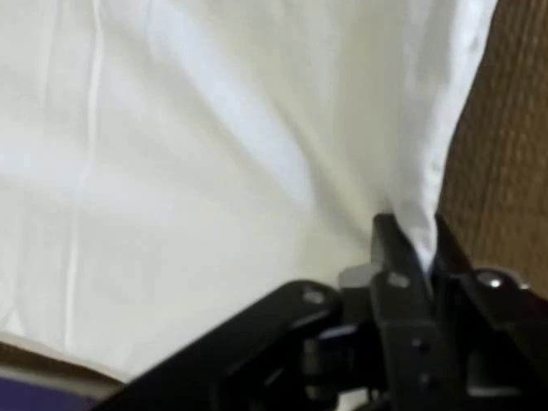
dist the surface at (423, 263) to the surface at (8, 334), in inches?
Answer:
7.1 in
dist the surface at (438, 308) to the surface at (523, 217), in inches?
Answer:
4.5 in
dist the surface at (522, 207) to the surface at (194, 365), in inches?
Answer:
6.8 in
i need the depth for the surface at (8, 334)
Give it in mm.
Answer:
246 mm
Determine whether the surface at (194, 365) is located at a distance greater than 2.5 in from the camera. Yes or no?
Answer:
yes
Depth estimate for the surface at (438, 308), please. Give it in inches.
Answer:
5.3 in
